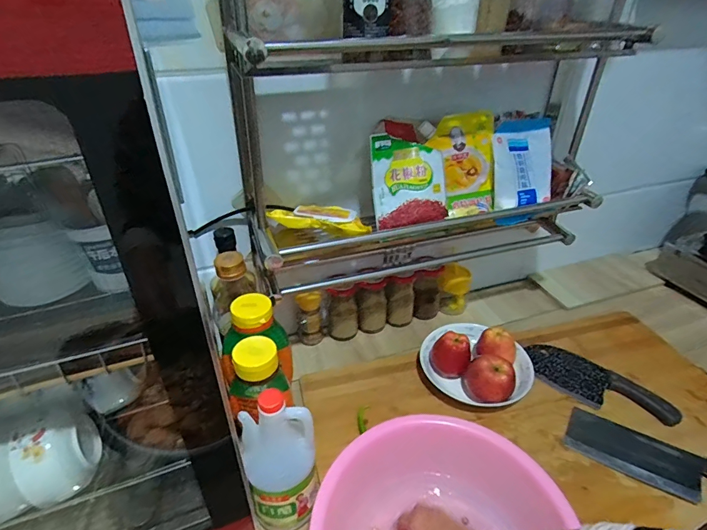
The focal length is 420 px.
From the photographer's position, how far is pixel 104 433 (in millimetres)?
513

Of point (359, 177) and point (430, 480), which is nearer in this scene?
point (430, 480)

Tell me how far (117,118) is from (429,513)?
0.46m

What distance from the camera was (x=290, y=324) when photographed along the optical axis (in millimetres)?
821

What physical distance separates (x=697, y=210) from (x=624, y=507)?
0.85 meters

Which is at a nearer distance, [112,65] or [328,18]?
[112,65]

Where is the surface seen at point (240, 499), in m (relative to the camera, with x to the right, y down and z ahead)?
(-0.118, 0.247, 0.446)

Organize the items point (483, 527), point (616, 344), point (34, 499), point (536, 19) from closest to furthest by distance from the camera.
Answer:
point (34, 499)
point (483, 527)
point (536, 19)
point (616, 344)

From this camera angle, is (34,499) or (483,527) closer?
(34,499)

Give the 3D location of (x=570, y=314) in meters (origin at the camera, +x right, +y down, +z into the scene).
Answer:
(0.449, 0.102, 0.871)

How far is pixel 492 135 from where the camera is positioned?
67.0cm

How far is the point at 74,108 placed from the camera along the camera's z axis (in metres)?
0.21

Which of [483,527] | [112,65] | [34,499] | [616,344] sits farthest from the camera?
[616,344]

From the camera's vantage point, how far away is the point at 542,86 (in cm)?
72.5

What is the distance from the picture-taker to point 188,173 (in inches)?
23.86

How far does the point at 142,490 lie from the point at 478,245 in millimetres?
668

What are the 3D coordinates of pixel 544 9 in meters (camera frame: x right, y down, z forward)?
(0.252, -0.337, 0.556)

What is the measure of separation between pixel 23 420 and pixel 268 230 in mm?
344

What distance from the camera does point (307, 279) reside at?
0.79m

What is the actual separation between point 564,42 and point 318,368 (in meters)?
0.62

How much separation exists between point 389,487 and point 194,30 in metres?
0.62

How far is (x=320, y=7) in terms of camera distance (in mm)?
555

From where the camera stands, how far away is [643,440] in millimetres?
610
